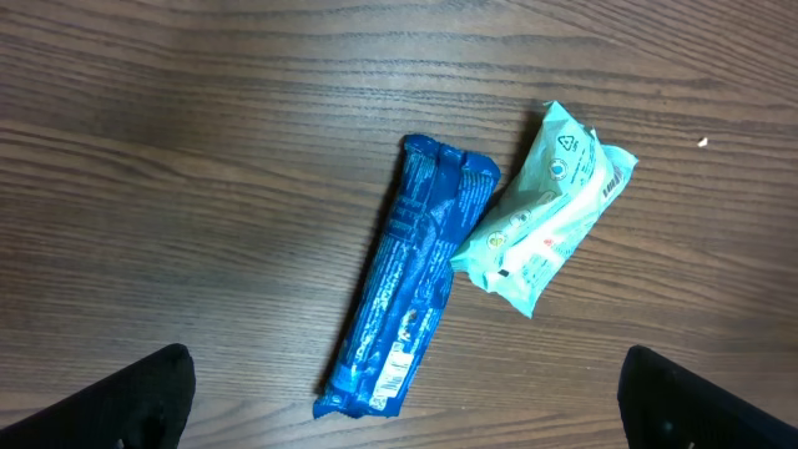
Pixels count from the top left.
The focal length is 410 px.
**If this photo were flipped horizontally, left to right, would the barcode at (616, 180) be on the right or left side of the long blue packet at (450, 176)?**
Left.

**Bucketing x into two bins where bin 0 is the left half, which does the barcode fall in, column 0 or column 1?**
Column 1.

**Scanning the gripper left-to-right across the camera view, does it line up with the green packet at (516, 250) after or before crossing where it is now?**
After.

